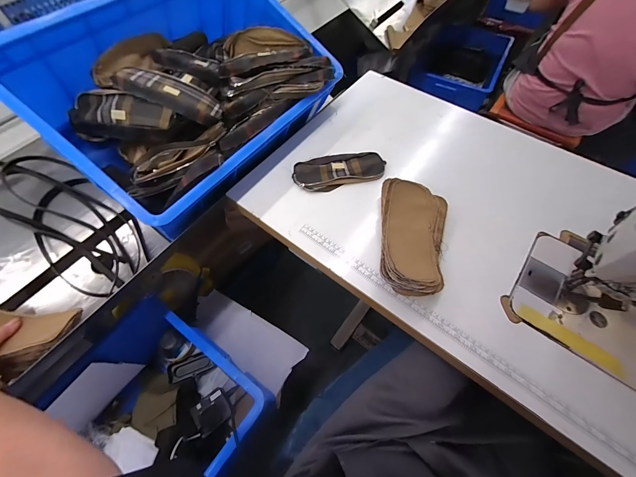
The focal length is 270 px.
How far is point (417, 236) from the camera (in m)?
0.421
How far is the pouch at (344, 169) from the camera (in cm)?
55.4
